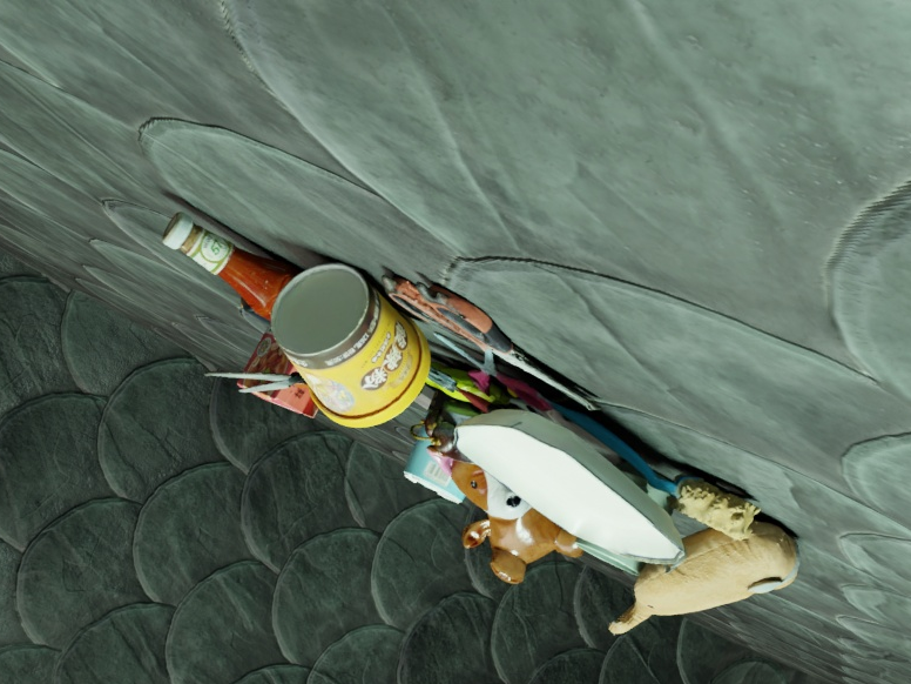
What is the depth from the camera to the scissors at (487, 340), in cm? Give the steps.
Opposite edges: (384, 287), (599, 407)
True span across the line of sight ≈ 20.4 cm
Span in pixels = sqrt((599 - 384)^2 + (407 - 287)^2) = 246 px
Focal length ≈ 1080 px
Depth = focal length * true span / span in pixels = 1080 * 20.4 / 246 = 89.6 cm
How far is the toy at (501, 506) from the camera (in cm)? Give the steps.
Opposite edges: (429, 410), (578, 557)
True span across the line of sight ≈ 23.9 cm
Span in pixels = sqrt((578 - 429)^2 + (557 - 410)^2) = 209 px
Depth = focal length * true span / span in pixels = 1080 * 23.9 / 209 = 123.5 cm
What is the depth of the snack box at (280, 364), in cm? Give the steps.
Opposite edges: (242, 371), (316, 408)
True span across the line of sight ≈ 9.7 cm
Span in pixels = sqrt((316 - 242)^2 + (408 - 371)^2) = 83 px
Depth = focal length * true span / span in pixels = 1080 * 9.7 / 83 = 126.2 cm
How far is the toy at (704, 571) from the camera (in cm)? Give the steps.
Opposite edges: (610, 624), (798, 571)
True span across the line of sight ≈ 20.7 cm
Span in pixels = sqrt((798 - 610)^2 + (624 - 571)^2) = 195 px
Depth = focal length * true span / span in pixels = 1080 * 20.7 / 195 = 114.6 cm
